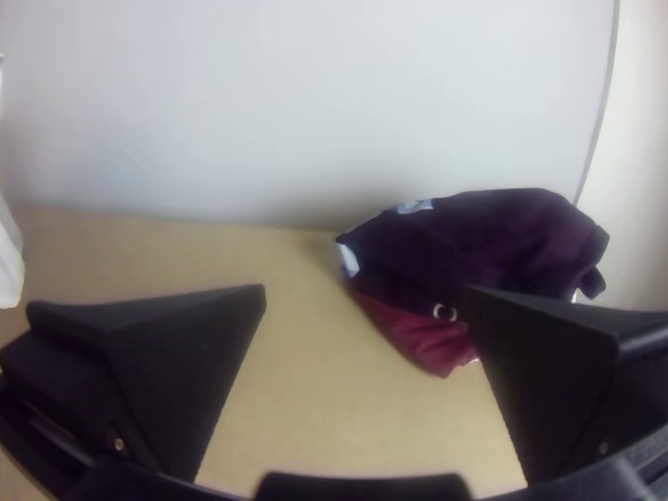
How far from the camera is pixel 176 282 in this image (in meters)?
0.42

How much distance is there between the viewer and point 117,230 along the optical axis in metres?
0.52

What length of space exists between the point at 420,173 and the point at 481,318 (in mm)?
559

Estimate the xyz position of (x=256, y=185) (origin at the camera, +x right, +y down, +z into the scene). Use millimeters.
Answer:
(-160, -130, 630)

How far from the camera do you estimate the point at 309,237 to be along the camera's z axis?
21.15 inches

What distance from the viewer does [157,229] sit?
1.734 ft

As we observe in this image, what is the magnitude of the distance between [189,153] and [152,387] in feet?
2.08

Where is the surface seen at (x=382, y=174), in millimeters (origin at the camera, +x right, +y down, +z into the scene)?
(95, -148, 610)

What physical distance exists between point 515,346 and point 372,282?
1.051 ft

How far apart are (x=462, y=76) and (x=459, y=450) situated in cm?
57.9

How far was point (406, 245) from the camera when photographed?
0.35m

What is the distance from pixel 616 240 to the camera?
2.230 feet

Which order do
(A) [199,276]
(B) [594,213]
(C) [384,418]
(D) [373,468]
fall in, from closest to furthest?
(D) [373,468]
(C) [384,418]
(A) [199,276]
(B) [594,213]

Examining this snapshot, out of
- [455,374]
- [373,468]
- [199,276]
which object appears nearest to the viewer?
[373,468]

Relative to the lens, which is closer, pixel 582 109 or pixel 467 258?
pixel 467 258

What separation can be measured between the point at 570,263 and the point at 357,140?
17.02 inches

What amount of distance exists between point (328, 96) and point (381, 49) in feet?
0.42

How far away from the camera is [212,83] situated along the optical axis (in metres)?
0.51

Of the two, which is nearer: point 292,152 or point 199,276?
point 199,276

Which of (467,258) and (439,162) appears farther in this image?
(439,162)

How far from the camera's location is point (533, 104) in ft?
1.65

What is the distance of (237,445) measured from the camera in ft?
0.81

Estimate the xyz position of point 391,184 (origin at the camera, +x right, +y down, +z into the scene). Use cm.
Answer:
(11.4, -13.2, 62.1)
